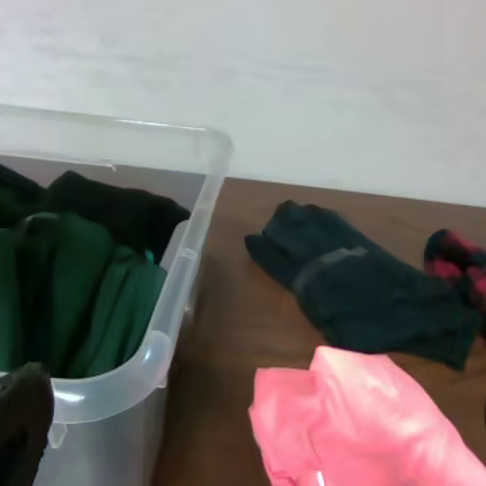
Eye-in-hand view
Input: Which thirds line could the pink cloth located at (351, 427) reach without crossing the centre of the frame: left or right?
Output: right
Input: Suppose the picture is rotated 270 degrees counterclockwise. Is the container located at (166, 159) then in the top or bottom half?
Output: top
